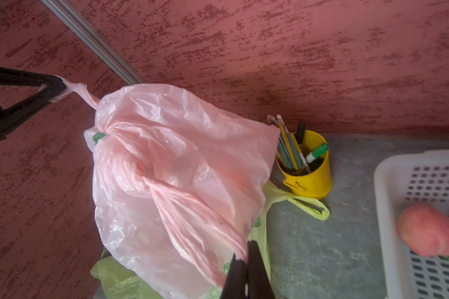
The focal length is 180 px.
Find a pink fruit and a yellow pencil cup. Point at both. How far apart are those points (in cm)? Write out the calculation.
Pink fruit: pixel (427, 231), depth ≈ 23.4 cm
Yellow pencil cup: pixel (312, 185), depth ≈ 32.3 cm
Offset across the image ≈ 12.6 cm
Depth offset = 32.3 − 23.4 = 8.9 cm
Total distance = √(offset across the image² + depth offset²) = √(12.6² + 8.9²) = 15.4 cm
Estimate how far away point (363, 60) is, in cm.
28.9
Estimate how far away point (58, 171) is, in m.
0.46
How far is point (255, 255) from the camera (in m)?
0.08
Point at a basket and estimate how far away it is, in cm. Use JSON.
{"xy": [448, 178], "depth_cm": 25.1}
